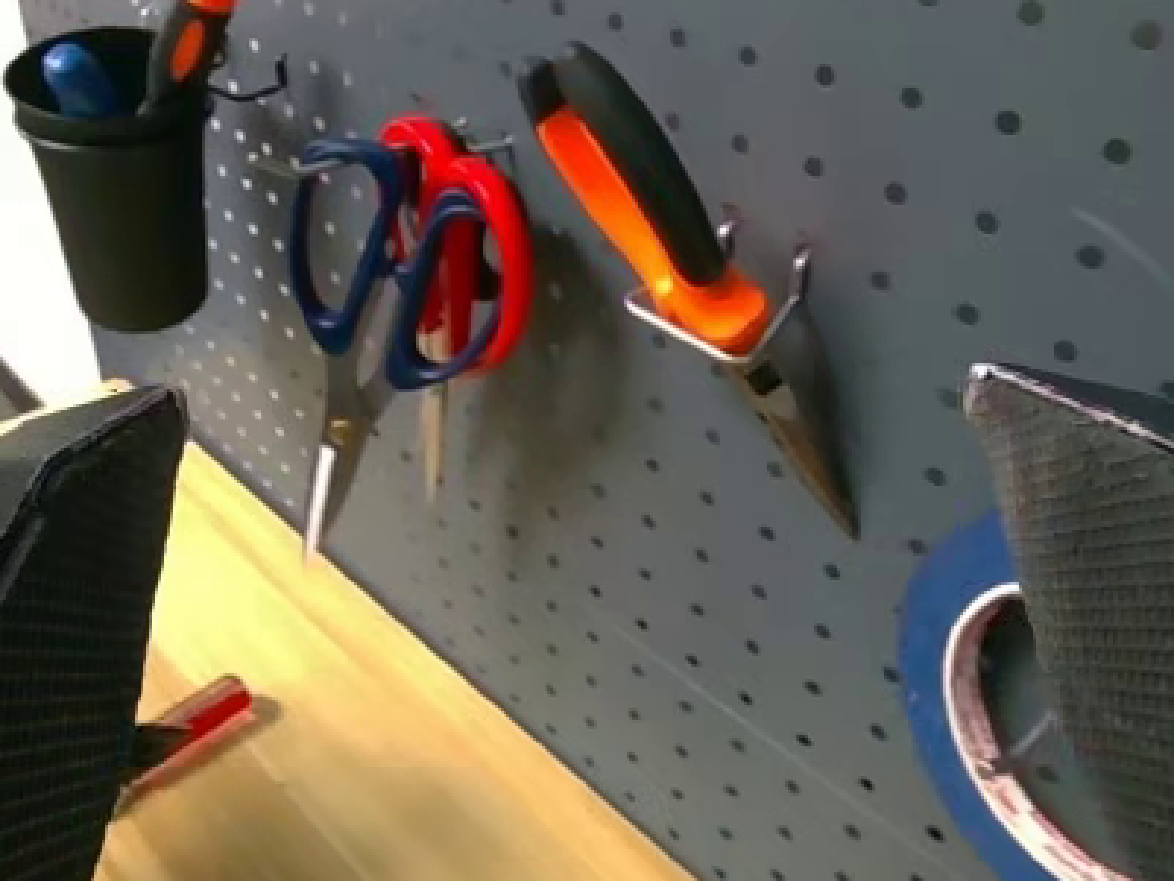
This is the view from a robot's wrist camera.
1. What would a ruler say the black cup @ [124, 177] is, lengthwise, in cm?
12.5 cm.
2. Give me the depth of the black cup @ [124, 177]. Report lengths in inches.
About 17.3 in from the camera.
